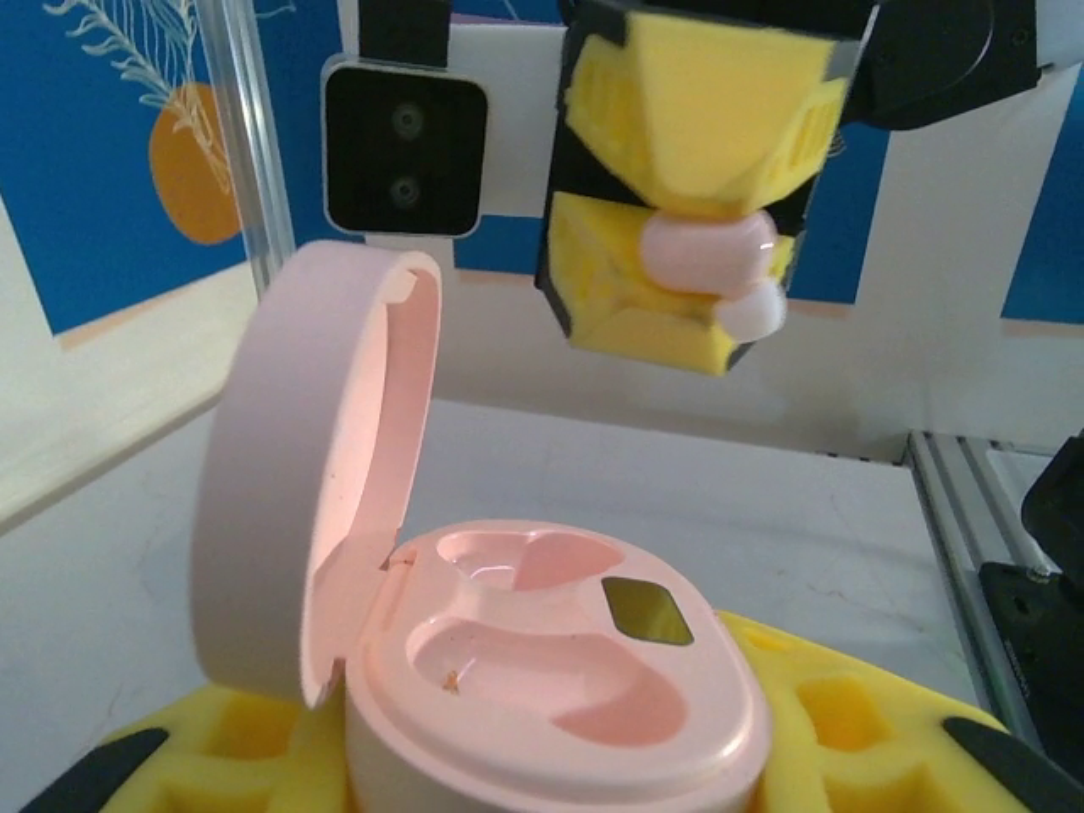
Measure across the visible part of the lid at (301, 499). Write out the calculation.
Actual size: about 4.6 cm
Edge pixels: (259, 692), (358, 245)
Apparent size = sqrt((358 - 259)^2 + (692 - 245)^2) = 458 px
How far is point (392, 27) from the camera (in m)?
0.164
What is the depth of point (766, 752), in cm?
6.2
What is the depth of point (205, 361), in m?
0.740
